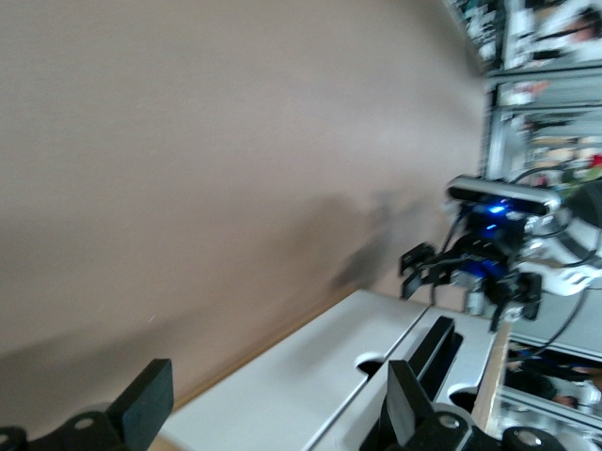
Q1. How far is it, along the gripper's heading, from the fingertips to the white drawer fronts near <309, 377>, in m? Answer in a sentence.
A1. Counting only the direction the gripper points, the white drawer fronts near <309, 377> is ahead of the jaw tips by 0.148 metres.

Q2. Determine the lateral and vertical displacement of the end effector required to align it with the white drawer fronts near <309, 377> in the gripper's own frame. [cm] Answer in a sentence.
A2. The in-plane displacement from the gripper axis to the white drawer fronts near <309, 377> amounts to 1.5 centimetres right and 8.1 centimetres down.

